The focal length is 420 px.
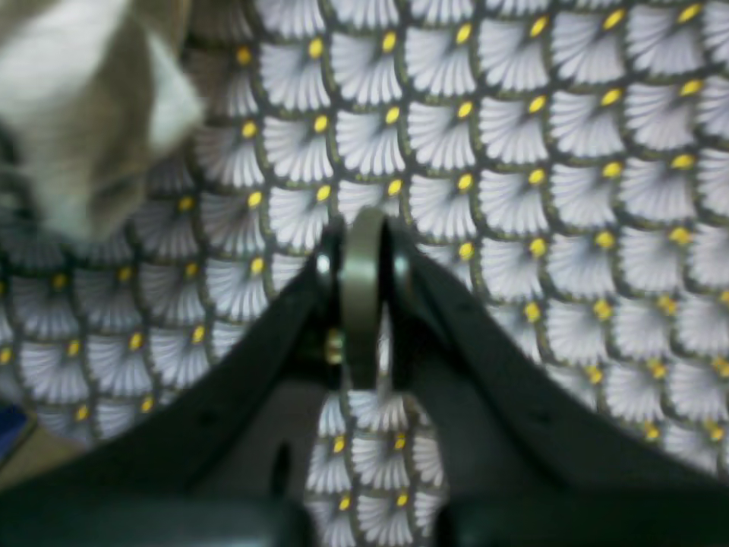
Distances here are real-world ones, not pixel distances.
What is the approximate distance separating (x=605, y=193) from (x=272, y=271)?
132 millimetres

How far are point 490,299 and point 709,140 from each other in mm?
102

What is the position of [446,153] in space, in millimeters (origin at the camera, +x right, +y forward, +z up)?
(31, 155, 45)

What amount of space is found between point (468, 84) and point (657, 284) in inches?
4.26

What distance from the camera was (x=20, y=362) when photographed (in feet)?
0.573

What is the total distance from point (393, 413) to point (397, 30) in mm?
148

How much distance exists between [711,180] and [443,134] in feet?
0.346

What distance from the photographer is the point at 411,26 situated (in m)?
0.149

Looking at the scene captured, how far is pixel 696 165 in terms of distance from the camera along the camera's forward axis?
0.154 meters

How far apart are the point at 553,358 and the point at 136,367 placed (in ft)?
0.560

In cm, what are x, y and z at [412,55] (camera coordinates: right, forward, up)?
(1.8, 15.0, 7.9)

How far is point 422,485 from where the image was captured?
179 mm

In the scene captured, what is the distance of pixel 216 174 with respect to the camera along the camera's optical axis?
0.159m

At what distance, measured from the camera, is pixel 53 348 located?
0.173 m

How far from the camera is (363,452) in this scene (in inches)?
6.96

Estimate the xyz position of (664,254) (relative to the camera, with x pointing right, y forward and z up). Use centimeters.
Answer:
(11.8, 15.9, 0.8)

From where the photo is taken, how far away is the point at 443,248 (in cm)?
16.1

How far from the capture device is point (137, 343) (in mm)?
172
